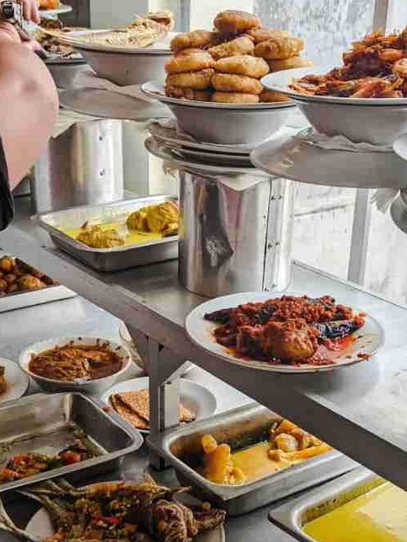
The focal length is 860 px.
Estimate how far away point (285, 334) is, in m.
1.281
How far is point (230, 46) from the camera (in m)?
1.420
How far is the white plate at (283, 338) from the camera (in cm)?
128.1
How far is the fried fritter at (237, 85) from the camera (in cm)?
136.5
